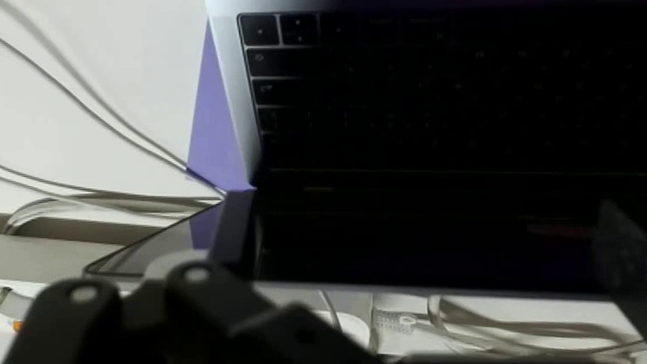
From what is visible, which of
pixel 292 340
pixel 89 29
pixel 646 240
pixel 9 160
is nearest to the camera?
pixel 292 340

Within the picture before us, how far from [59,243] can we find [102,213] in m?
0.04

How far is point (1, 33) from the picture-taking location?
324mm

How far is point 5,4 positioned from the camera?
31.1cm

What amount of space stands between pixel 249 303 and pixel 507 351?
0.41 m

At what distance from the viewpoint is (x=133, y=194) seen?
1.336ft

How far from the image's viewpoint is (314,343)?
9.1 centimetres

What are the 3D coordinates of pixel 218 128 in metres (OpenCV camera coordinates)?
(-0.060, -0.030, 0.358)

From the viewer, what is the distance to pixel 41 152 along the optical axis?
386 mm

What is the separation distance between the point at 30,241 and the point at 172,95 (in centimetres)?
17.3

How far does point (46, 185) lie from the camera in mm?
409

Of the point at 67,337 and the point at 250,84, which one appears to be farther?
the point at 250,84

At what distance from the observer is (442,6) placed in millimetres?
285

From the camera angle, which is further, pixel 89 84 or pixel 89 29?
pixel 89 84

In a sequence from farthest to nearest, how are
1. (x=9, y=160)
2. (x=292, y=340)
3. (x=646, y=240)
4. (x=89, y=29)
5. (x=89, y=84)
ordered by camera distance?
(x=9, y=160)
(x=89, y=84)
(x=89, y=29)
(x=646, y=240)
(x=292, y=340)

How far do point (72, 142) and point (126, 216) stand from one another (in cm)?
6.8

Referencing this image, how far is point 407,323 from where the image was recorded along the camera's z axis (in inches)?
17.91

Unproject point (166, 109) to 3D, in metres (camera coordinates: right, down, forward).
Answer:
(-0.088, -0.041, 0.351)

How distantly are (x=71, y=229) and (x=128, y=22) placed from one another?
185 mm

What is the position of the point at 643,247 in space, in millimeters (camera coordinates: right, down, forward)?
(69, 14, 139)

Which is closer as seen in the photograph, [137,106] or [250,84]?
[250,84]

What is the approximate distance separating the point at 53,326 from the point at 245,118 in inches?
9.76

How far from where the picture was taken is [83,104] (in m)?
0.35
